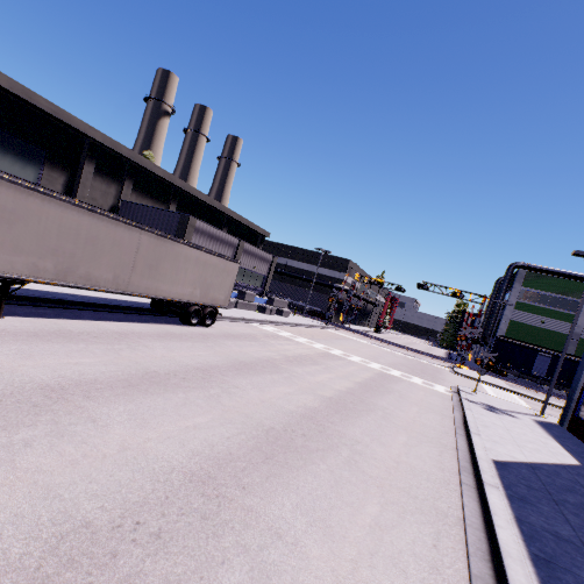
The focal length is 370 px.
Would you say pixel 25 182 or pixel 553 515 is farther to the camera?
pixel 25 182

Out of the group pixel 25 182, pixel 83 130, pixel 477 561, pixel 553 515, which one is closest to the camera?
pixel 477 561

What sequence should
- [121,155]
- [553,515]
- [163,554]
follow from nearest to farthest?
[163,554] < [553,515] < [121,155]

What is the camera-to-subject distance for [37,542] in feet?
11.3

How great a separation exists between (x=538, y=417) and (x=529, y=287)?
36675 mm

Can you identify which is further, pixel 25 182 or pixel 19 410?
pixel 25 182

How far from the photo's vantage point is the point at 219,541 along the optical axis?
4304 millimetres

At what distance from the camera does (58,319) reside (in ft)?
40.4

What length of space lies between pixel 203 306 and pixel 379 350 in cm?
2423

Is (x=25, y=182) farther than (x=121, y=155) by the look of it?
No

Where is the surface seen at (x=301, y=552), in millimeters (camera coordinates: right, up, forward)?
(119, -3360, 4598)

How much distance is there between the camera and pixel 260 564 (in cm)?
414

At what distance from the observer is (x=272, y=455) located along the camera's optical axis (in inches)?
279

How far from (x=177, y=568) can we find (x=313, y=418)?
22.1 ft

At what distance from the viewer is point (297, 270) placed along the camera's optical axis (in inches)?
2621

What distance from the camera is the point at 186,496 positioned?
16.3 ft

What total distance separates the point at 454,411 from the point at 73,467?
54.1 ft

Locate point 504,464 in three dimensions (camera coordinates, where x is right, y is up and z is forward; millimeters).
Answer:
(5842, -4826, 10412)

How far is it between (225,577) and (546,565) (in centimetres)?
508

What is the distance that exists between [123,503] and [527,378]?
178 ft

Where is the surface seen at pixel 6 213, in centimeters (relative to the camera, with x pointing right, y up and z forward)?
(-786, 213, 989)

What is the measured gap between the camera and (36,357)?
8289mm

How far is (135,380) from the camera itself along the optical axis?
878 centimetres
